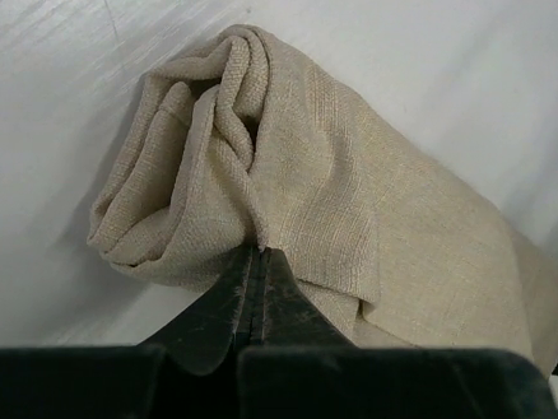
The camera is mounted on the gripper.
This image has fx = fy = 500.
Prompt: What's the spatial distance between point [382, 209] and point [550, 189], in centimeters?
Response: 15.6 cm

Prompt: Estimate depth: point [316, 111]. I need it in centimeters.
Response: 15.6 cm

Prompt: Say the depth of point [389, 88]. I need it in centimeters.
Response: 20.3 cm

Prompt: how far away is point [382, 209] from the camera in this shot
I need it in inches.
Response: 7.7 in

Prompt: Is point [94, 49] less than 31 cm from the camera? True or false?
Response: true

